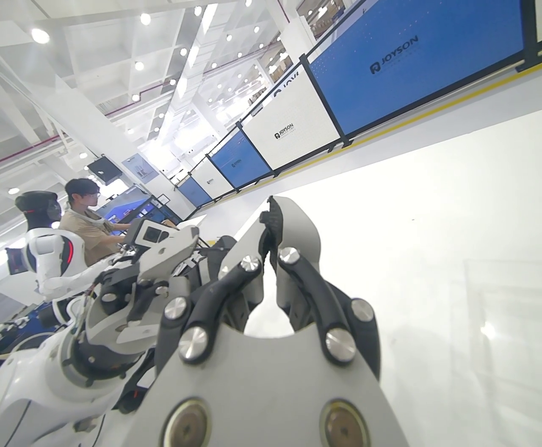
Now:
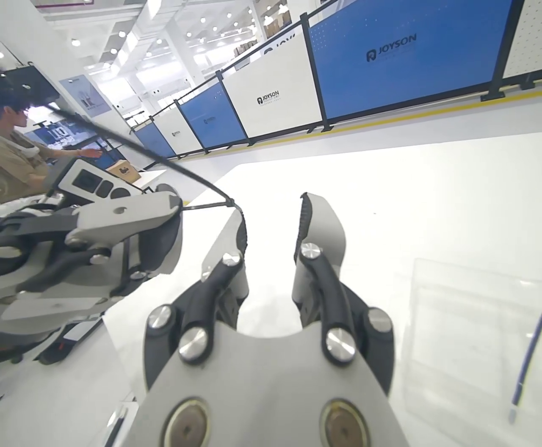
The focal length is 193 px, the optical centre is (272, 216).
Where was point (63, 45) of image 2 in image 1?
[122, 136]
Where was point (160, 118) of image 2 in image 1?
[196, 171]
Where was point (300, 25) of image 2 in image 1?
[300, 65]
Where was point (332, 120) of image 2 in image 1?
[350, 135]
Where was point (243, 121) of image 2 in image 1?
[265, 157]
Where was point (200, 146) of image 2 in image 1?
[231, 187]
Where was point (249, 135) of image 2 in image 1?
[273, 168]
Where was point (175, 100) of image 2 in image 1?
[206, 154]
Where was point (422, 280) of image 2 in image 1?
[485, 284]
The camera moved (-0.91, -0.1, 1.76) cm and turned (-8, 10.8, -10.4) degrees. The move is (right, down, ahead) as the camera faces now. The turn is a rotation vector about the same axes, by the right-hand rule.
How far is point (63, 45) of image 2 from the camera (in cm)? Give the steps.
Match in image 1: (122, 136)
Lens distortion: too large to triangulate
Depth by eye ≈ 305.7 cm
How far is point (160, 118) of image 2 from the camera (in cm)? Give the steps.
Match in image 1: (196, 171)
Lens distortion: small
With the camera's turn undone = (196, 171) rotated by (8, -10.8, 10.4) degrees = (159, 116)
Shift in y = 116 - 118 = -2 px, too small to triangulate
Depth by eye ≈ 320.9 cm
